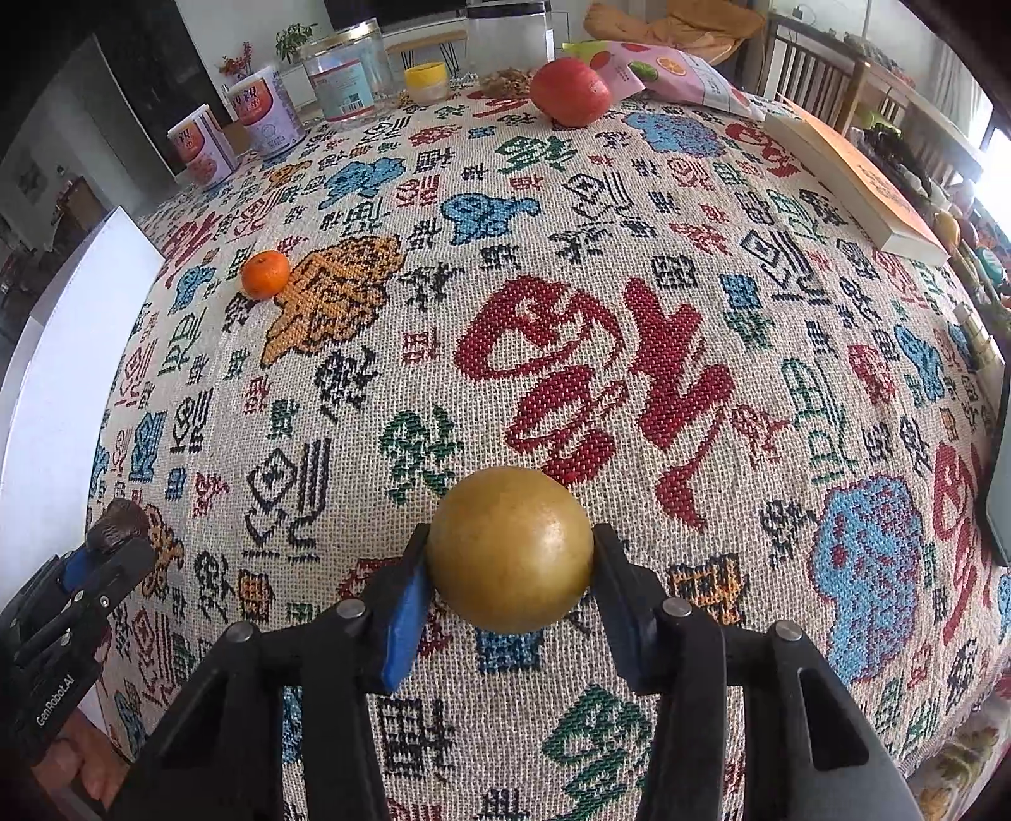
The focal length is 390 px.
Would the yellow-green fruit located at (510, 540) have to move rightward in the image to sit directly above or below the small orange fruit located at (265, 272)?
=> No
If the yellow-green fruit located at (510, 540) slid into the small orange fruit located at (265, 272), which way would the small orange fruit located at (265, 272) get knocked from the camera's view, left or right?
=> Left
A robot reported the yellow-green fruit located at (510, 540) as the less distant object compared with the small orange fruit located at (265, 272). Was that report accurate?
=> Yes
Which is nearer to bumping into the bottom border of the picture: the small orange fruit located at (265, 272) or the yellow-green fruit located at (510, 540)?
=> The yellow-green fruit
